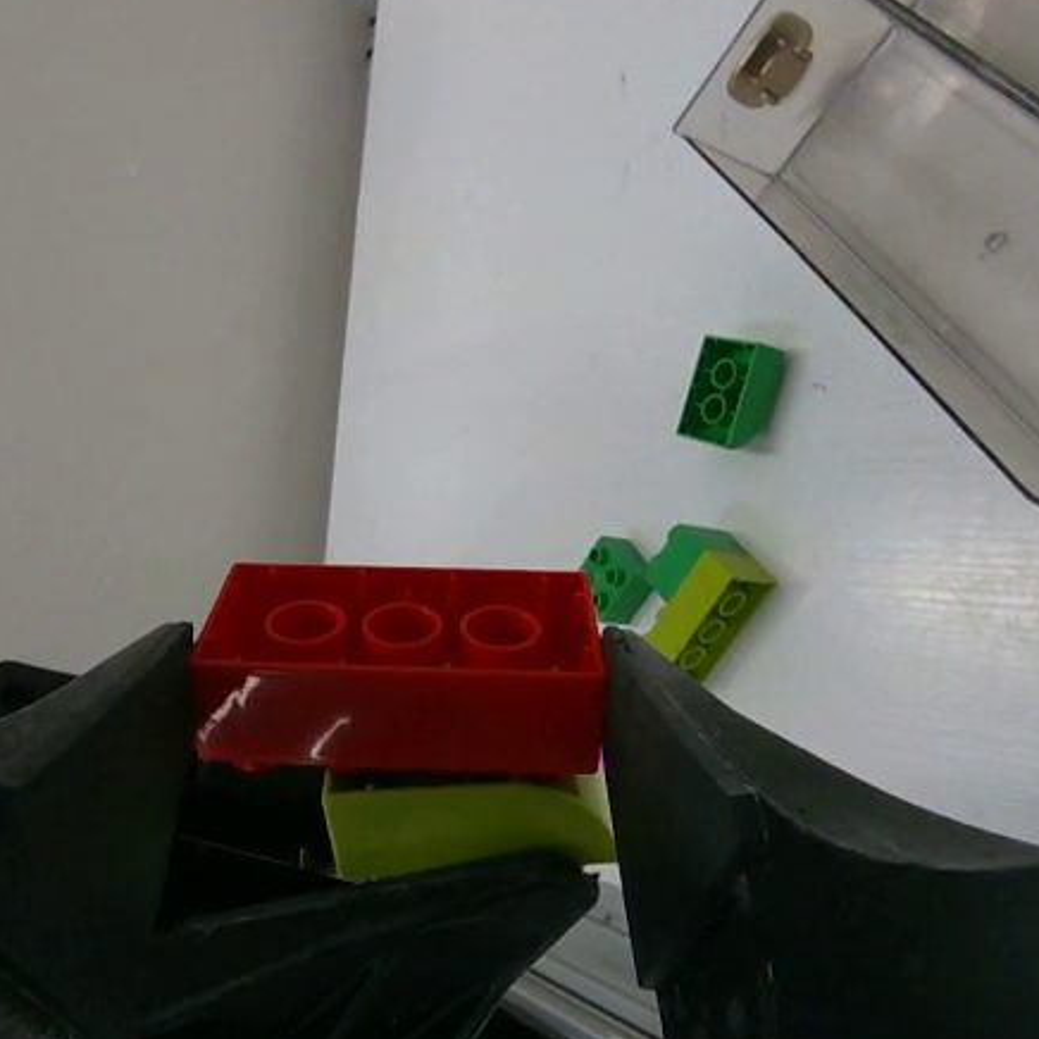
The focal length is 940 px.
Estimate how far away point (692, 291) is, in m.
0.461
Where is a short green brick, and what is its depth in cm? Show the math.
Location: (616, 563)
Endpoints: (604, 536), (631, 617)
Span in pixels = √((631 − 604)² + (617 − 536)²) = 85 px
Actual span ≈ 4.2 cm
Depth = focal length × actual span ÷ span in pixels = 940 × 4.2 ÷ 85 = 46.4 cm
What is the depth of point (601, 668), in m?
0.139
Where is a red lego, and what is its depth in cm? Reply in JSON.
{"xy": [330, 668], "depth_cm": 14.0}
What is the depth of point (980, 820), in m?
0.325
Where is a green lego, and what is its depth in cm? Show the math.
Location: (737, 377)
Endpoints: (718, 443), (748, 340)
Span in pixels = √((748 − 718)² + (443 − 340)²) = 107 px
Actual span ≈ 4.7 cm
Depth = focal length × actual span ÷ span in pixels = 940 × 4.7 ÷ 107 = 41.3 cm
